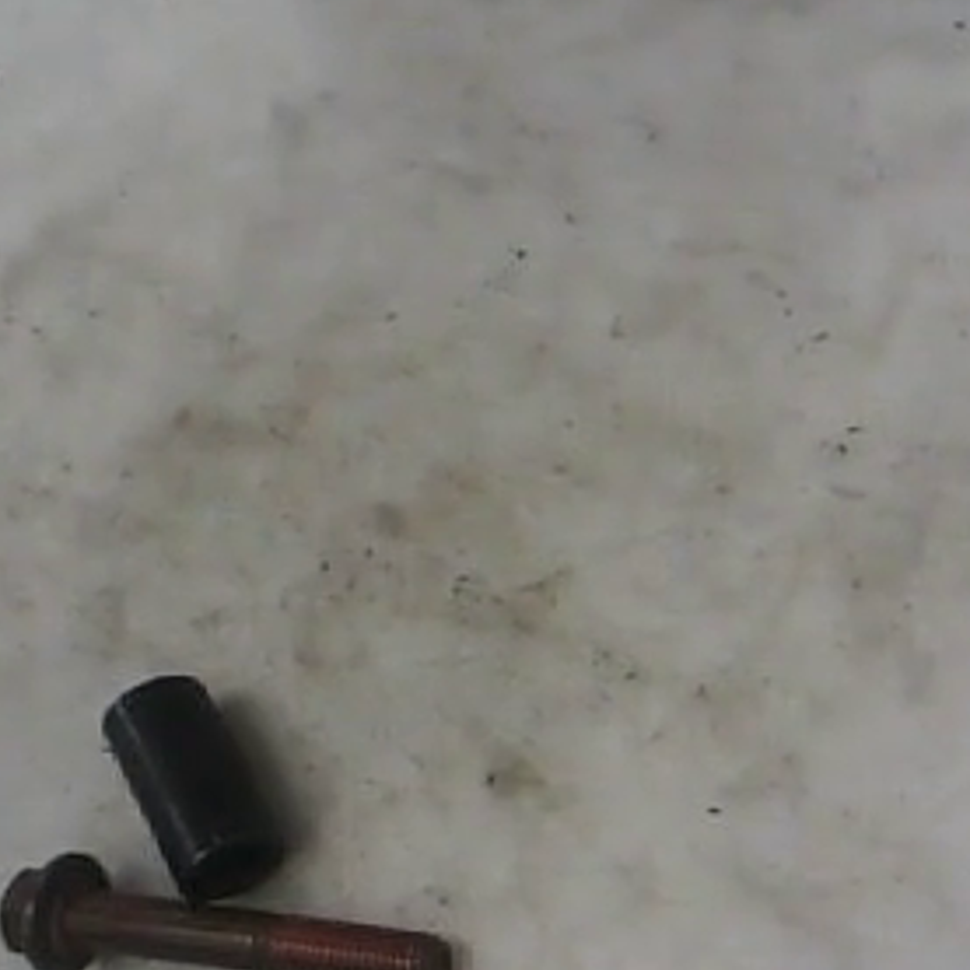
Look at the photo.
1. How far does the loose black sleeve at (187, 782) lie from the point of view of this shot? Roughly is fine.
27cm
2. How wide is the loose black sleeve at (187, 782) from the gripper's point of view? Roughly is fine.
2cm
3. So how far away from us is the loose brown bolt at (222, 940) in this picture? Roughly is fine.
27cm
4. length the loose black sleeve at (187, 782) please
Roughly is fine.
4cm
